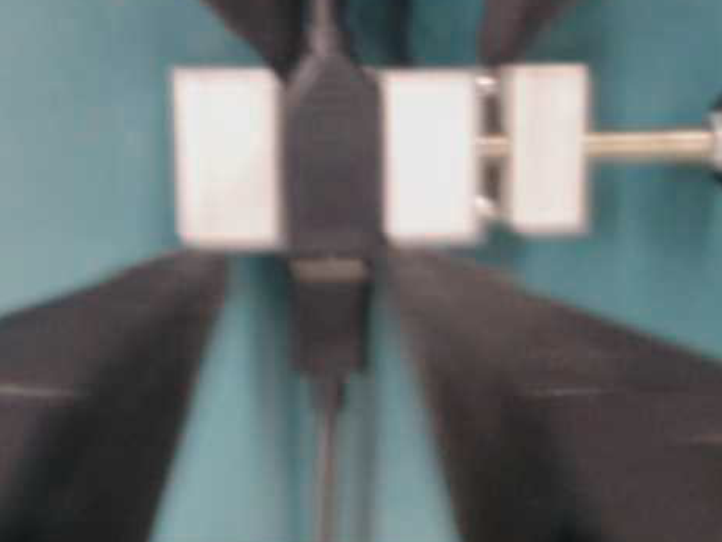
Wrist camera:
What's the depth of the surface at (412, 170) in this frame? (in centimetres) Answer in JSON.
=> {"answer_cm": 16.3}
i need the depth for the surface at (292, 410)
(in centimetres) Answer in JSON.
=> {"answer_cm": 17.9}
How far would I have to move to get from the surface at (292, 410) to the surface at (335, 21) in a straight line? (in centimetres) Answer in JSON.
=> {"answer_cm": 6.7}
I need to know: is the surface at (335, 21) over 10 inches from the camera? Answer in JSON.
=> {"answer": false}
